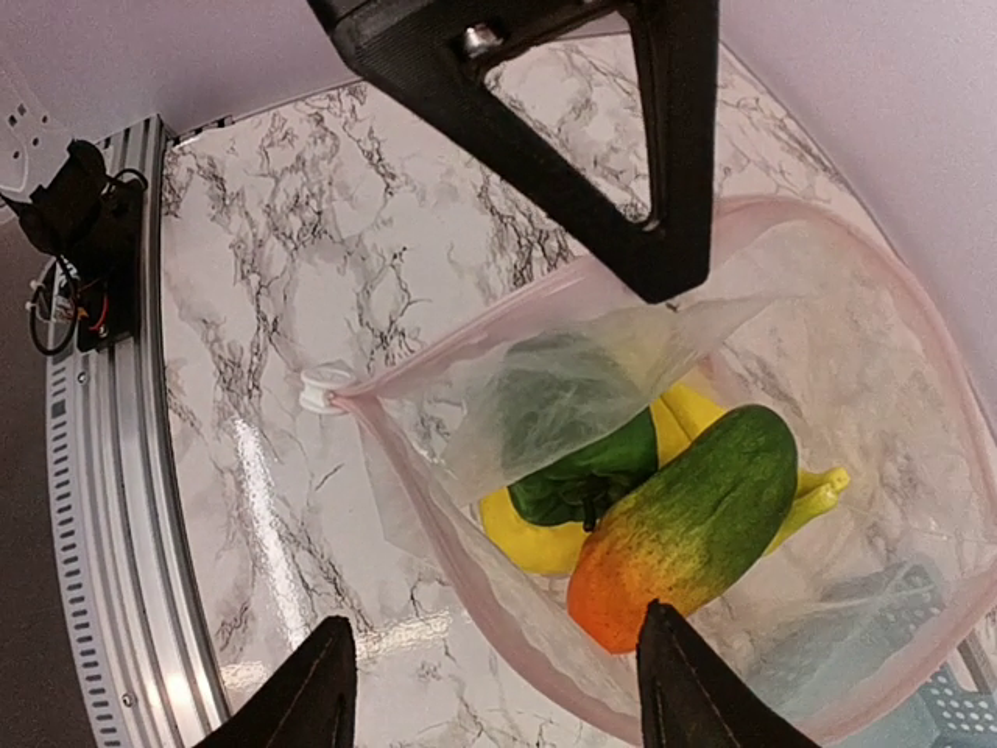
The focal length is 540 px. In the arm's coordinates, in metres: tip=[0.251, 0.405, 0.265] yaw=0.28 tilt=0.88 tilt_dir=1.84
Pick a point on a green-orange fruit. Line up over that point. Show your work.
Green-orange fruit: at (679, 538)
Spot straight below the gripper: (482, 612)
Offset right in the image ~ 0.070 m
Offset up in the image ~ 0.028 m
Image right, in the arm's axes = (cos(yaw), sin(yaw)) = (cos(0.28), sin(0.28)) = (0.961, 0.276)
Image up, in the arm's axes = (-sin(yaw), cos(yaw)) = (-0.276, 0.961)
Move = offset right * image right + offset up * image up = 0.070 * (0.961, 0.276) + 0.028 * (-0.276, 0.961) = (0.060, 0.046) m
Target = tip + move = (0.251, 0.405) + (0.060, 0.046) = (0.311, 0.451) m
Length of the move = sqrt(0.060**2 + 0.046**2) = 0.076 m
Lined up to begin with (within 0.02 m)? 0.076 >= 0.02, so no
